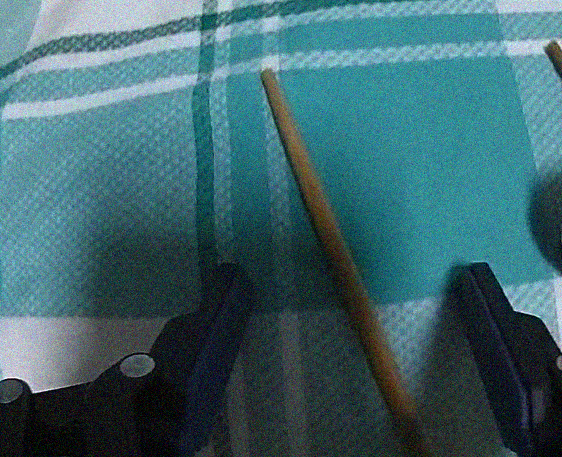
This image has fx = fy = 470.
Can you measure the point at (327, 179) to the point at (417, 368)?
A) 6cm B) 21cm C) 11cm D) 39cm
A
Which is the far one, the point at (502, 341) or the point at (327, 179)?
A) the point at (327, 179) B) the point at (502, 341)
A
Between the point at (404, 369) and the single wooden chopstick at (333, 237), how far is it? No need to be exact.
4cm
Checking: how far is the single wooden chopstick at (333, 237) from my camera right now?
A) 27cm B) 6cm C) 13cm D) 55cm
C
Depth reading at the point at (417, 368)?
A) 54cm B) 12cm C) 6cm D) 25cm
B
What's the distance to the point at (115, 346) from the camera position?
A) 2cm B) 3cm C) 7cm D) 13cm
D
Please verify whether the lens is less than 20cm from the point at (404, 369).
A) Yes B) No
A
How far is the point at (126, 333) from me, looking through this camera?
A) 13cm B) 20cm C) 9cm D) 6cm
A
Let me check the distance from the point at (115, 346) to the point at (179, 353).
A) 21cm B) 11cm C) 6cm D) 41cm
C
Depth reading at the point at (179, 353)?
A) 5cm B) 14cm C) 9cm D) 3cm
C
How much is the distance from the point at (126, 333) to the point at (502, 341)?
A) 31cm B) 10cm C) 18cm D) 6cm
B
